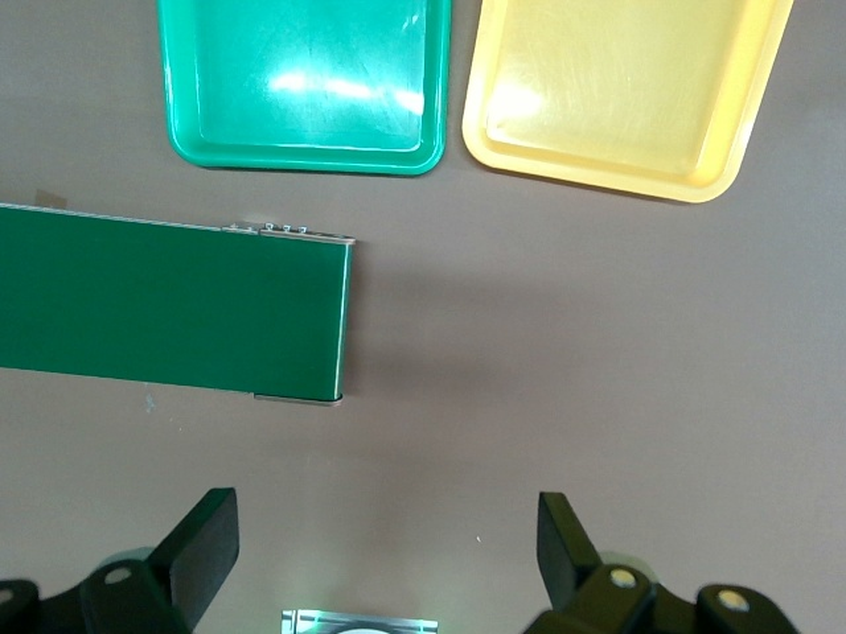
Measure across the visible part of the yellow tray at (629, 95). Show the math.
Physical size: about 27.0 cm
Edge pixels: (474, 59), (759, 104)
Size in the image = sqrt((759 - 474)^2 + (104 - 59)^2) = 289 px
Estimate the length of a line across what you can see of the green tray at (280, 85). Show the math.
Physical size: about 25.1 cm
Edge pixels: (164, 87), (446, 87)
Size in the image = 446 - 164 = 282 px
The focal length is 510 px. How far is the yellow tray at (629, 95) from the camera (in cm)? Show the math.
Depth = focal length * physical size / size in the image = 510 * 27.0 / 289 = 47.6 cm
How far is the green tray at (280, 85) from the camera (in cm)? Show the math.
Depth = focal length * physical size / size in the image = 510 * 25.1 / 282 = 45.4 cm
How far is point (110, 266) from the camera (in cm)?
44.6
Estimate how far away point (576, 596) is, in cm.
10.1
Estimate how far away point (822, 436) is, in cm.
58.5
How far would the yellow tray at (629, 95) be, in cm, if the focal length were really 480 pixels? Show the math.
Depth = focal length * physical size / size in the image = 480 * 27.0 / 289 = 44.8 cm
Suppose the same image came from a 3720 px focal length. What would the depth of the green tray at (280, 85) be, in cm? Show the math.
Depth = focal length * physical size / size in the image = 3720 * 25.1 / 282 = 331.1 cm
